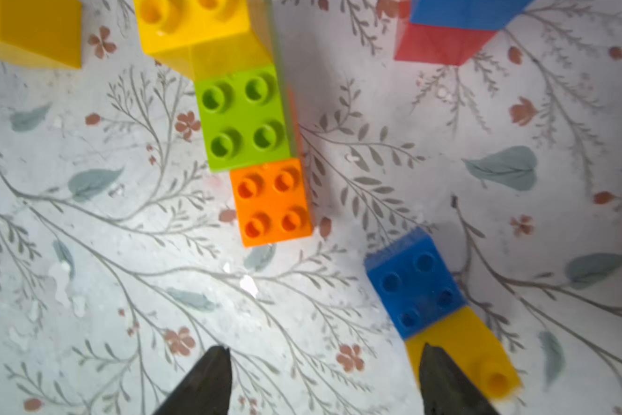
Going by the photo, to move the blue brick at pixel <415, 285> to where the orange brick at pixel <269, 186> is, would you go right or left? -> Left.
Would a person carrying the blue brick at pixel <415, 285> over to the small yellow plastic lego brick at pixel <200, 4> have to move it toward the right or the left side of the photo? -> Left.
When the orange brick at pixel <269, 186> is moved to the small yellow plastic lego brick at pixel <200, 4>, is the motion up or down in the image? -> Up.
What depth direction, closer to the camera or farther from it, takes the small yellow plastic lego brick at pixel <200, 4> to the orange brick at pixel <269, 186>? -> Farther.
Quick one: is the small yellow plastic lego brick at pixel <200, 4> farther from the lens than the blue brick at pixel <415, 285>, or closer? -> Closer.
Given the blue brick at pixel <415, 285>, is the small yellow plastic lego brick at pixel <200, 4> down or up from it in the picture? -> Up.
